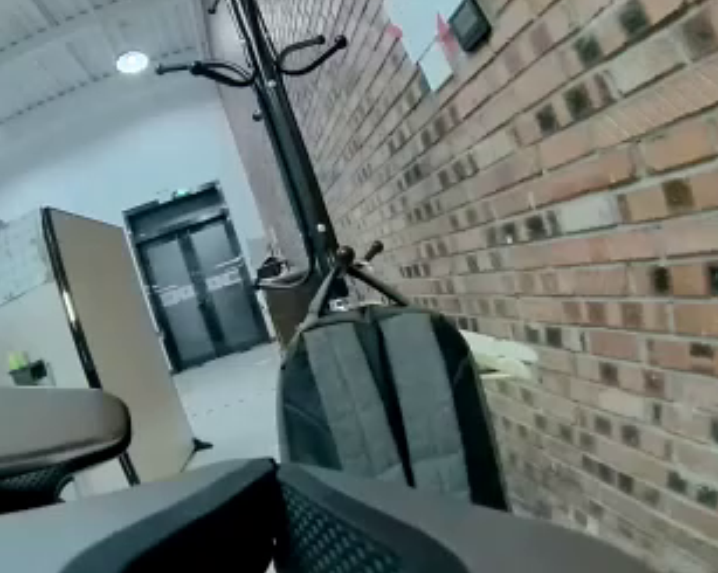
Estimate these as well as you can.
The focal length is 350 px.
### Now determine: point (328,363) or point (148,244), which is farther from the camera?
Point (148,244).

### Which would the camera see as farther away: point (85,132) or point (10,408)?
Point (85,132).

### Point to a backpack.
(391,396)

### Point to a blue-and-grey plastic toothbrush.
This image doesn't seem to have a blue-and-grey plastic toothbrush in it.

